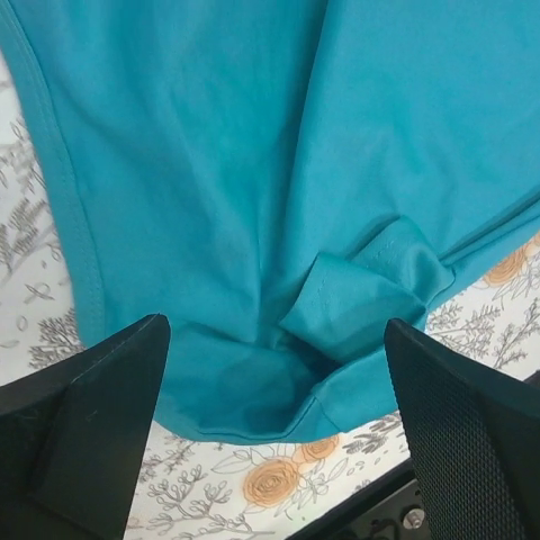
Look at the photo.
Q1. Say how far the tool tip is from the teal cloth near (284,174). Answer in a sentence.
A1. From the end effector fingertips to the teal cloth near (284,174) it is 9.8 cm.

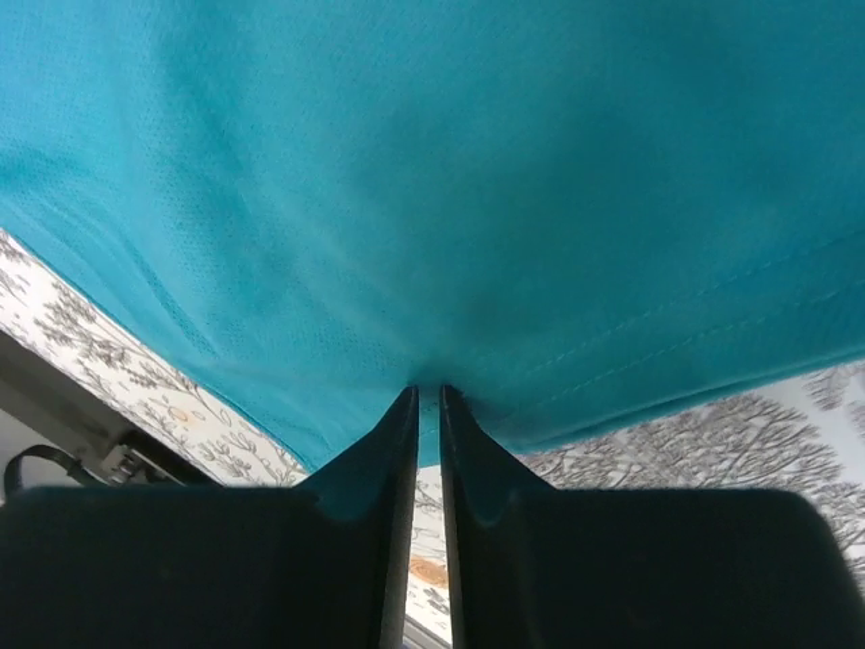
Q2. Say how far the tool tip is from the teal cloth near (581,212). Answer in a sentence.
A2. From the end effector fingertips to the teal cloth near (581,212) it is 7.1 cm.

